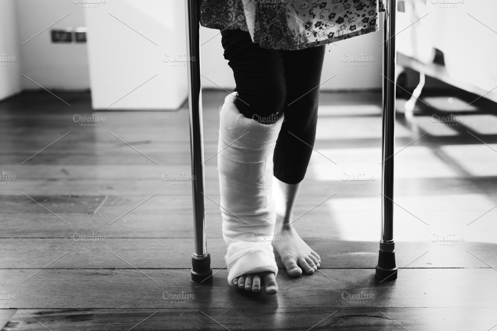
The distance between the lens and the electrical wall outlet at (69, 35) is 2757mm.
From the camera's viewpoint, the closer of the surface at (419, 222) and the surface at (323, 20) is the surface at (323, 20).
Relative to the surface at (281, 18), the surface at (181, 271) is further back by 154mm.
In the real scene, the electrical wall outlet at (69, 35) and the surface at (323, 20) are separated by 1969mm, point to point.
